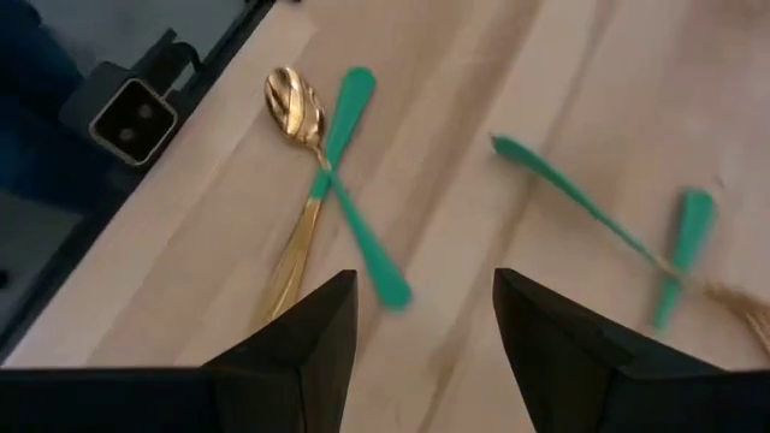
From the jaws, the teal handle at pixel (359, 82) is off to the left as seen in the photo.
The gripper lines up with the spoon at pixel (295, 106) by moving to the left.
